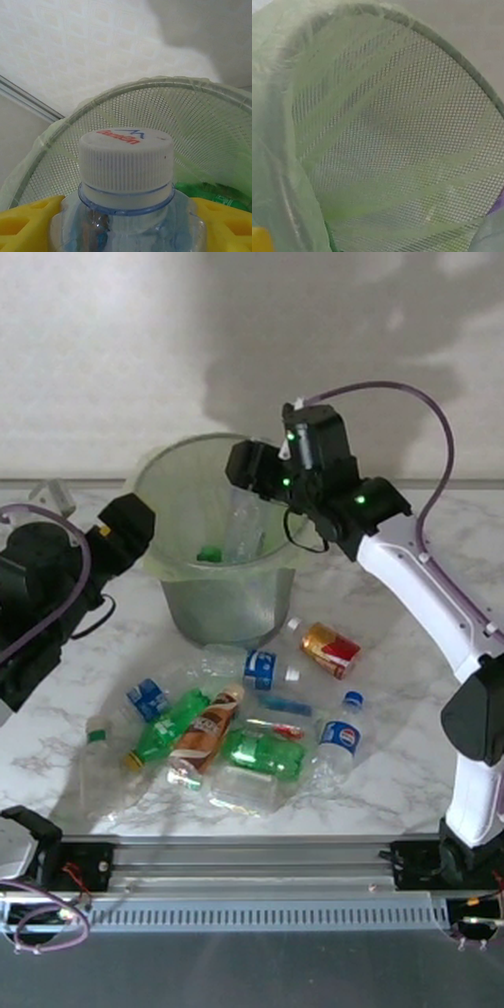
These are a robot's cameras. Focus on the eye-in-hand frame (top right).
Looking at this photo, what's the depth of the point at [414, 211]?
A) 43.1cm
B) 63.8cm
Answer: A) 43.1cm
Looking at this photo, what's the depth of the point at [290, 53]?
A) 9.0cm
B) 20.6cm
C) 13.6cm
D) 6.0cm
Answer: B) 20.6cm
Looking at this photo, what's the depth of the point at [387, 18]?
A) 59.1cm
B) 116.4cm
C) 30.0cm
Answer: C) 30.0cm
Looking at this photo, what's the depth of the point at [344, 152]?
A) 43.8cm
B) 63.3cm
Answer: A) 43.8cm
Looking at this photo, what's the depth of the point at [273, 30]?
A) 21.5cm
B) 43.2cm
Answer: A) 21.5cm
